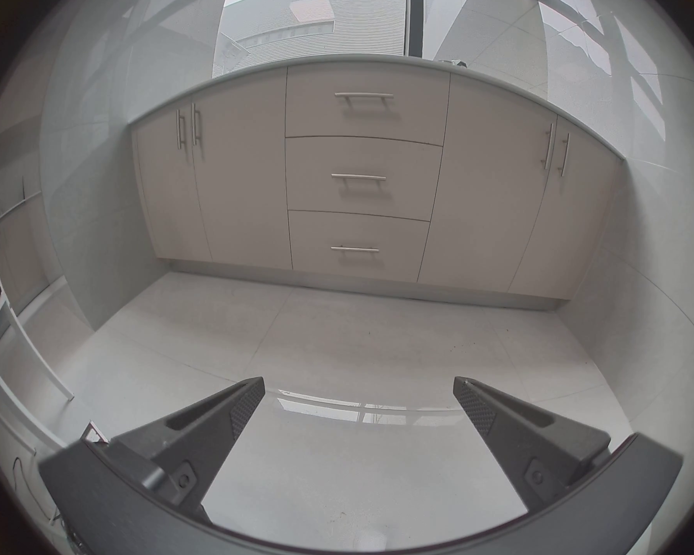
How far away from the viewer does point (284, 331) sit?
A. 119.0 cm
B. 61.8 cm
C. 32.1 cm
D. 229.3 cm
B. 61.8 cm
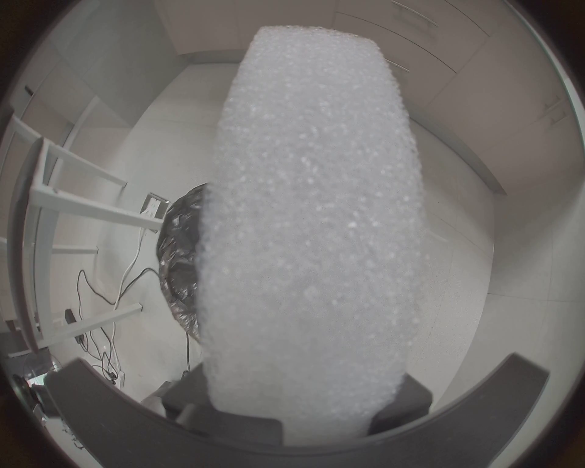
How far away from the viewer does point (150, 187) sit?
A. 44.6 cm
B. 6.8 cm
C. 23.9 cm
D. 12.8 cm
A. 44.6 cm
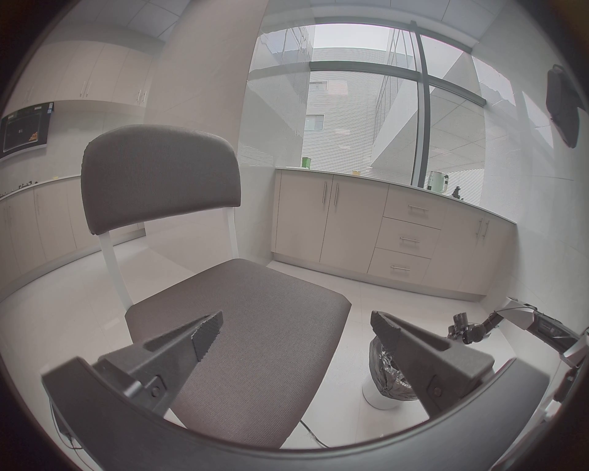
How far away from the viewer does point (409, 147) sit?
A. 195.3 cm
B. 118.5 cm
B. 118.5 cm
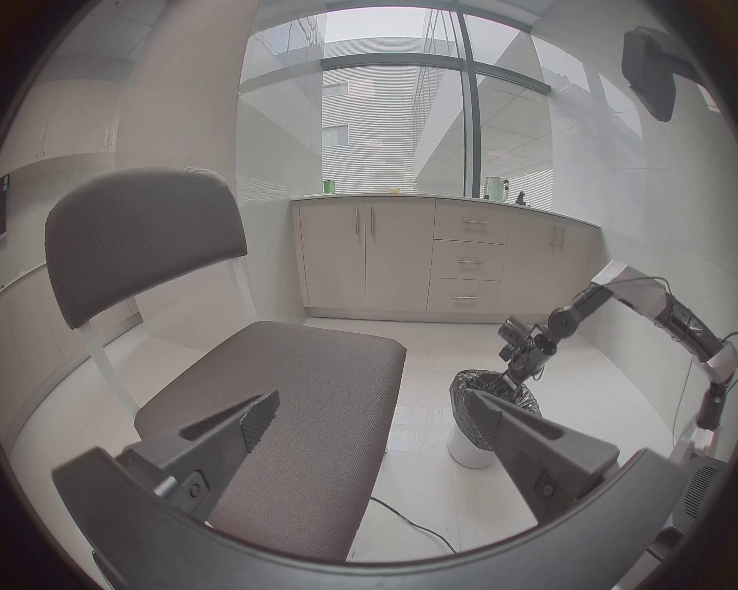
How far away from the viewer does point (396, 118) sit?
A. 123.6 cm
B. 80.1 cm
A. 123.6 cm
